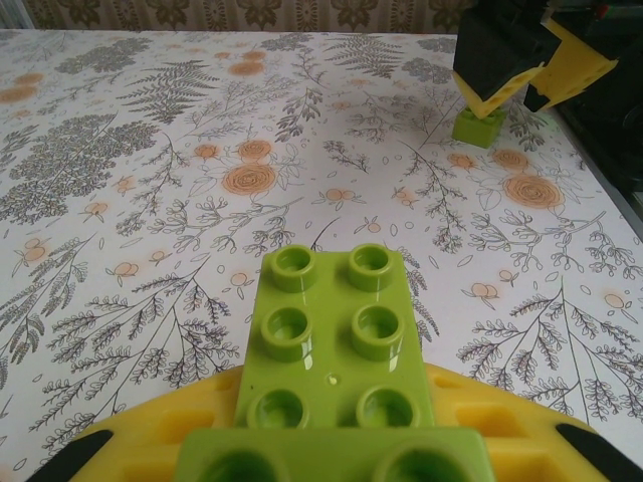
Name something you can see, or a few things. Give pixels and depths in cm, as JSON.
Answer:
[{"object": "oblong green lego brick", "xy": [337, 341], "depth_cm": 7.2}]

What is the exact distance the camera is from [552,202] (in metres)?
0.266

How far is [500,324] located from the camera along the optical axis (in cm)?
19.6

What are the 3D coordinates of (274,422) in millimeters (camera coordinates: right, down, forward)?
(-8, 30, 64)

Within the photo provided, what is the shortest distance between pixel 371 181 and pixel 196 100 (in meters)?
0.211

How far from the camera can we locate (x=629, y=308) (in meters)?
0.203

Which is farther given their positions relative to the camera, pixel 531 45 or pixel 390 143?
pixel 390 143

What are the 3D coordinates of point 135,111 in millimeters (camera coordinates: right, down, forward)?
(-181, -123, 369)

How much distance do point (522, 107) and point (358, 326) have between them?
14.82 inches

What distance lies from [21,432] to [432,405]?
0.179m

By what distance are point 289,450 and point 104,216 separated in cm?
25.6

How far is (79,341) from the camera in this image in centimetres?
19.2

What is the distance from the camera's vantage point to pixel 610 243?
0.778 feet

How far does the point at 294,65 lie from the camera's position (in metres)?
0.447

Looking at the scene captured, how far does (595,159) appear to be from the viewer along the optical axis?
0.303m

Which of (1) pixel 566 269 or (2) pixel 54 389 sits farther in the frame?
(1) pixel 566 269

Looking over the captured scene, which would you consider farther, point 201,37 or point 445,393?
point 201,37

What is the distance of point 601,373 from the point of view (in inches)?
6.98
